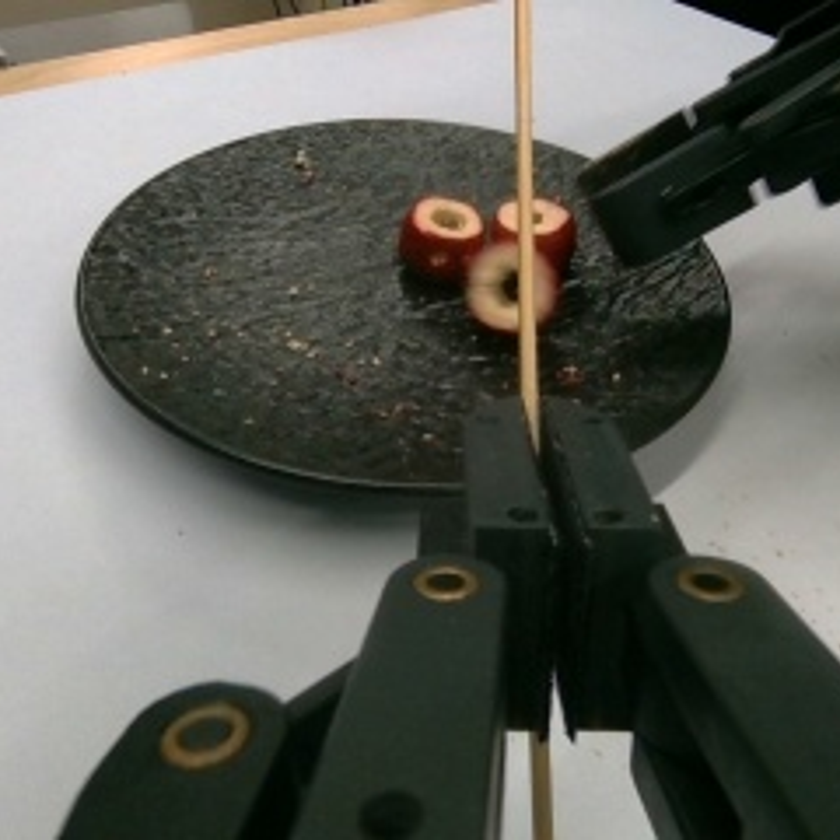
A grasp on the red hawthorn-like fruit located at 442,236 requires a jaw opening of about 27 millimeters.
Seen from the camera, the black plate lies at a depth of 230 millimeters.
